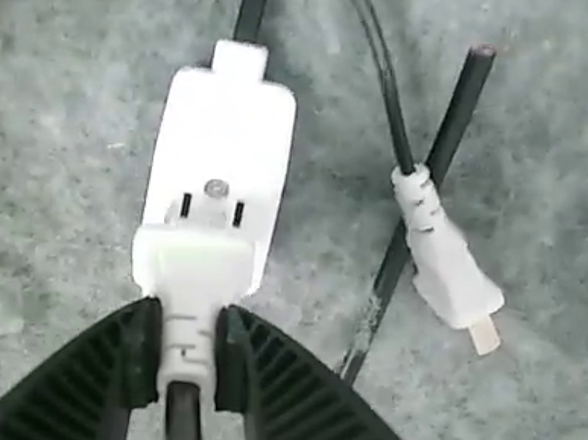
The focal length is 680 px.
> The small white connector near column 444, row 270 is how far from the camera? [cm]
About 16.5 cm
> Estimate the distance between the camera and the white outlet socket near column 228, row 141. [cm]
About 15.1 cm
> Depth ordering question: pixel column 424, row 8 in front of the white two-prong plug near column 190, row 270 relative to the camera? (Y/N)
N
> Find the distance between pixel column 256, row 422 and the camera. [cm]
About 10.2 cm
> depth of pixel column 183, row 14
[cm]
About 15.8 cm
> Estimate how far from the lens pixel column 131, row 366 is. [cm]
About 11.3 cm
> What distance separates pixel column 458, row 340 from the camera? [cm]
About 19.0 cm
